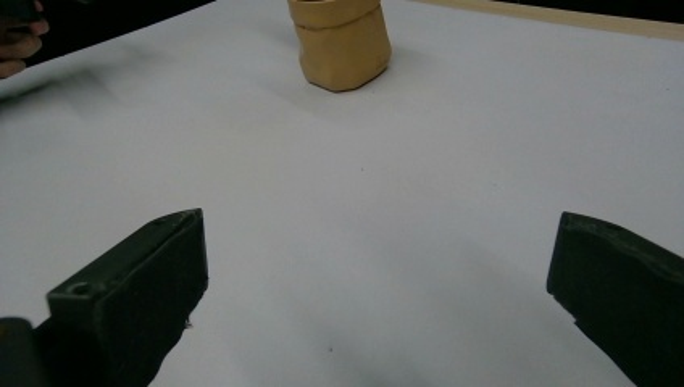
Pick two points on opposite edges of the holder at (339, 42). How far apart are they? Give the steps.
Real size: about 7.6 cm
Edges: (300, 49), (385, 31)
Size in pixels = sqrt((385 - 300)^2 + (49 - 31)^2) = 87 px
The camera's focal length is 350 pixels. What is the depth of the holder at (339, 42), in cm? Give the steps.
Depth = focal length * real size / size in pixels = 350 * 7.6 / 87 = 30.6 cm
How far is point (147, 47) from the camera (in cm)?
48.2
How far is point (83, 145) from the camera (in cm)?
31.8
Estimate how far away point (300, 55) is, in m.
0.313
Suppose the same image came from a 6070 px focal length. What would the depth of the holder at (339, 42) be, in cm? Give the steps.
Depth = focal length * real size / size in pixels = 6070 * 7.6 / 87 = 530.3 cm
